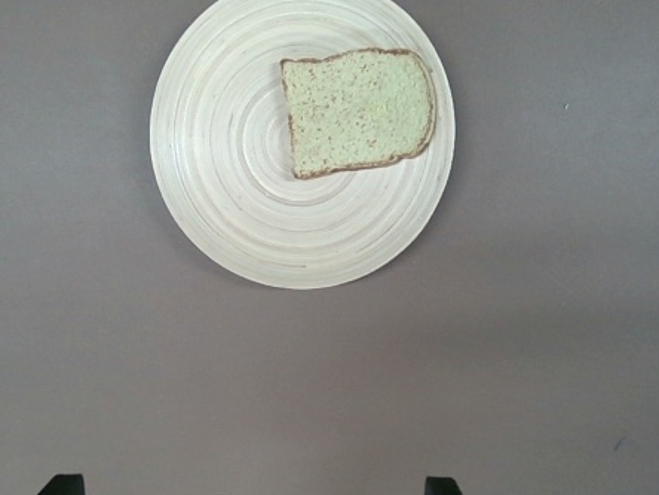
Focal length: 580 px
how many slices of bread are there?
there's just one slice of bread.

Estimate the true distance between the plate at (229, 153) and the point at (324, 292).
17.8 cm.

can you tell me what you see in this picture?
a slice of bread with a brown crust is lying on a round, pale plate with a ringed pattern. the plate is near the top of the view on a plain surface, and two dark gripper tips poke in at the bottom edge.

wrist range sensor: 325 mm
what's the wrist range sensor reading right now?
the wrist range sensor reads 325 mm.

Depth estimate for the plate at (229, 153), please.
59.9 cm.

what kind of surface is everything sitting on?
a plain grey-brown surface

